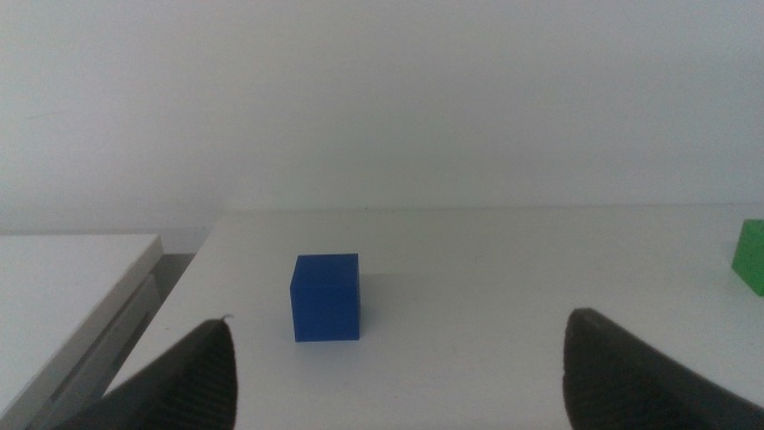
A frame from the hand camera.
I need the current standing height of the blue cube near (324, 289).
~0.053 m
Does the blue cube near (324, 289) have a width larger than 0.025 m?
yes
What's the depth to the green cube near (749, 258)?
~0.484 m
